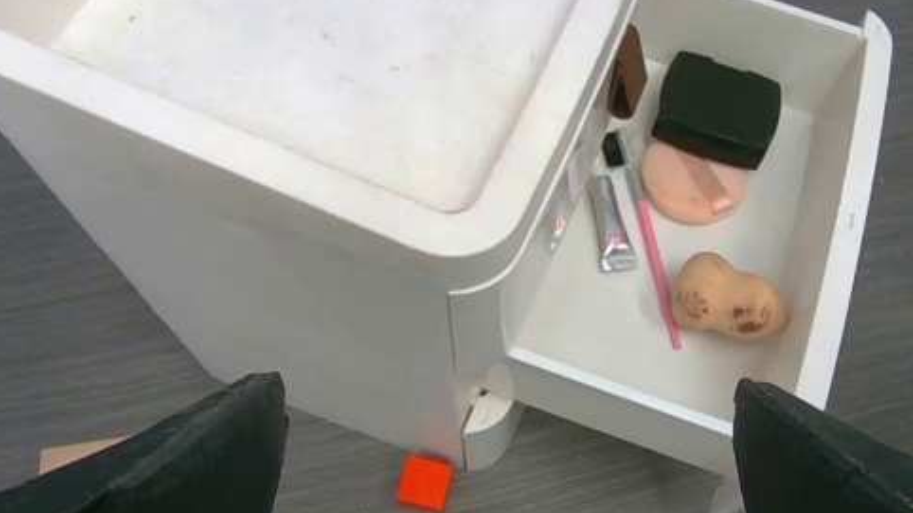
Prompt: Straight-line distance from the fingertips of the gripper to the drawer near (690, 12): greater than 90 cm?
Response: No

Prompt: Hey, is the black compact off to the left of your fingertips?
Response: No

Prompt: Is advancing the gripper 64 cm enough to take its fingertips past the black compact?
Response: Yes

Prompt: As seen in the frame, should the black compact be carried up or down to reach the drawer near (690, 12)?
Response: Up

